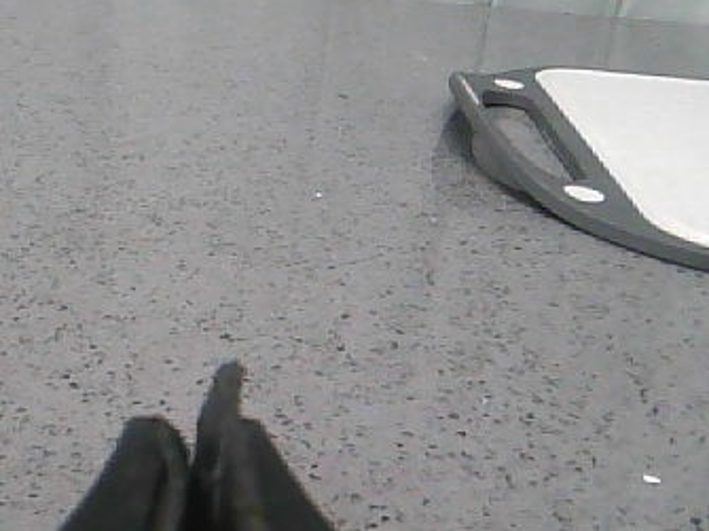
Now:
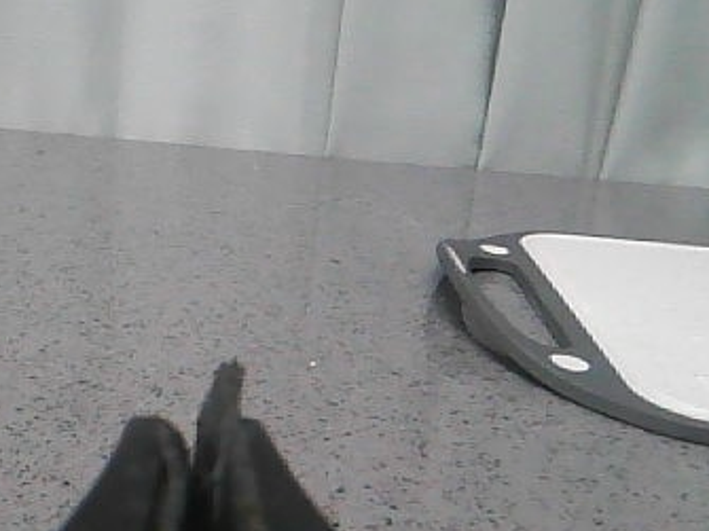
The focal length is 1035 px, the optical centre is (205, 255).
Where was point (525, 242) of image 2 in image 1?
[541, 77]
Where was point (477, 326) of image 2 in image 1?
[489, 159]
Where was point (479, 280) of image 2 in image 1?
[492, 114]
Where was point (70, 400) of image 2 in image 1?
[67, 228]
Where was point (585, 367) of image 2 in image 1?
[600, 198]
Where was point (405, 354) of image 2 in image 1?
[413, 186]
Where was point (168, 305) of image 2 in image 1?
[168, 137]
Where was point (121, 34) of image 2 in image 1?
out of view
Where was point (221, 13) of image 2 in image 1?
out of view
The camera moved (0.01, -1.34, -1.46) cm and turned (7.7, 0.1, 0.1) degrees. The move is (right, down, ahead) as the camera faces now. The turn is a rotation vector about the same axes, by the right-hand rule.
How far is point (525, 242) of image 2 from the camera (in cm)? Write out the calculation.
Match in image 1: (541, 77)
Lens distortion: small
Without the rotation = (541, 77) rotated by (-7.7, -0.1, -0.1) degrees = (534, 217)
Shift in y = 217 - 242 = -25 px
Pixels from centre = 217 - 255 = -38 px
Depth = (focal length * move down - pixels from centre * move ahead) / shift = (1035 * (-1.34) - (-38) * (-1.46)) / (-25) = (-1386.9 - 55.48) / (-25) = -1442.38 / (-25) = 57.7 cm
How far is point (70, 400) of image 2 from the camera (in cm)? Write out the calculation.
Match in image 1: (67, 228)
Lens distortion: small
Without the rotation = (67, 228) rotated by (-7.7, -0.1, -0.1) degrees = (64, 368)
Shift in y = 368 - 400 = -32 px
Pixels from centre = 368 - 255 = 113 px
Depth = (focal length * move down - pixels from centre * move ahead) / shift = (1035 * (-1.34) - 113 * (-1.46)) / (-32) = (-1386.9 - (-164.98)) / (-32) = -1221.92 / (-32) = 38.2 cm
